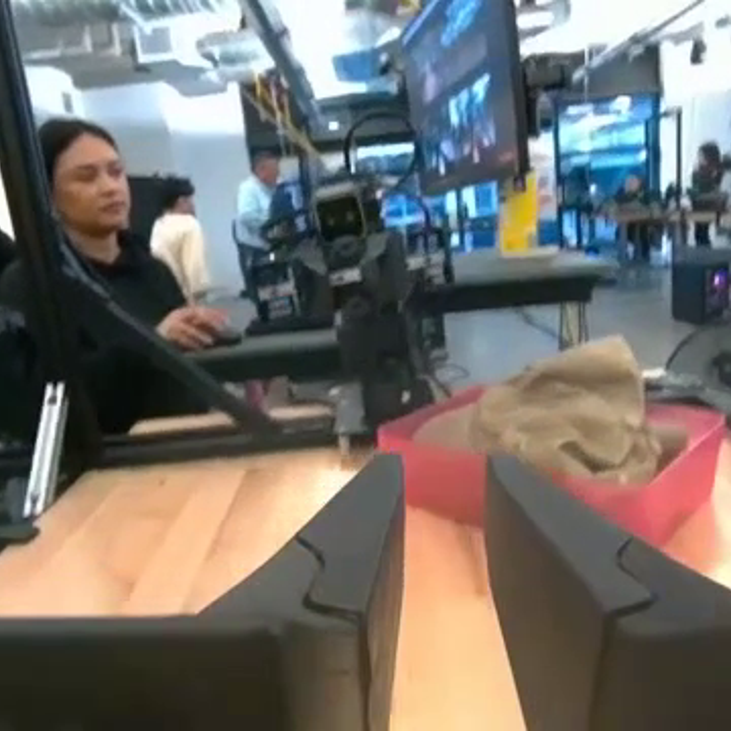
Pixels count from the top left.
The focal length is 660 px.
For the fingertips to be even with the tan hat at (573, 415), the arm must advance 0.39 m.
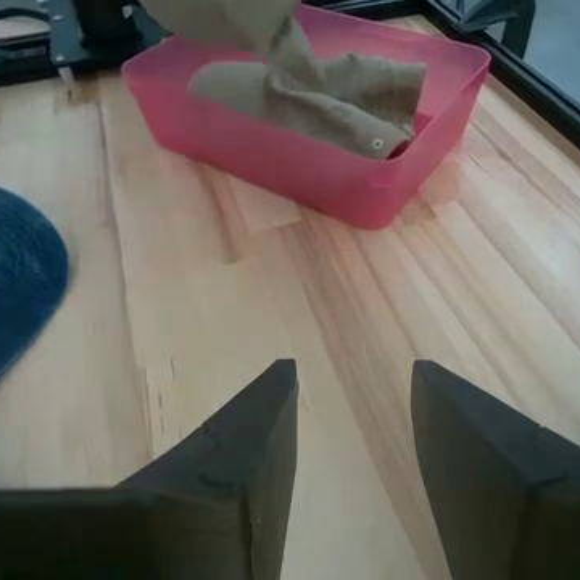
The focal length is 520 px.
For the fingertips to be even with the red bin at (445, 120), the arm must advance 0.31 m.
